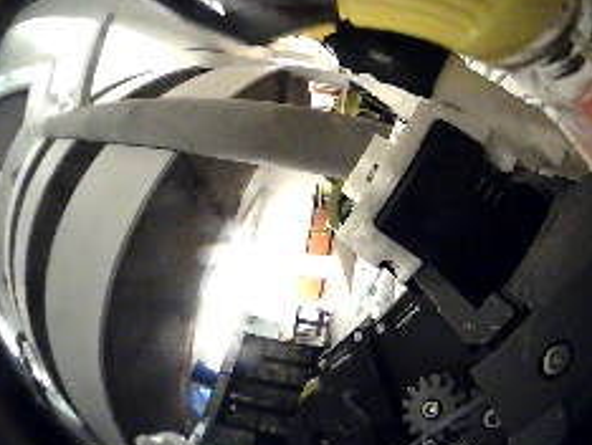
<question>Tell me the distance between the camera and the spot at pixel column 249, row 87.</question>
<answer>about 2.60 m</answer>
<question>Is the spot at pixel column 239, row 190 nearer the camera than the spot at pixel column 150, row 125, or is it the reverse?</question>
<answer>the spot at pixel column 150, row 125</answer>
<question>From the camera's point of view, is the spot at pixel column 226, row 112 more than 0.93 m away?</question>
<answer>yes</answer>
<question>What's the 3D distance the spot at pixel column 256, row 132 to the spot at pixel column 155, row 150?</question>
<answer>about 1.26 m</answer>
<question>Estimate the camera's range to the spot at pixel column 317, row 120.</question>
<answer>about 1.45 m</answer>
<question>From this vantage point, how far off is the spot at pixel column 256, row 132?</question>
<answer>about 1.55 m</answer>
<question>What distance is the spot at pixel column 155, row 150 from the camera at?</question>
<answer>about 1.79 m</answer>
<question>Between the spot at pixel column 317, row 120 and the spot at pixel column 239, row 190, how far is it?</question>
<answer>about 2.09 m</answer>
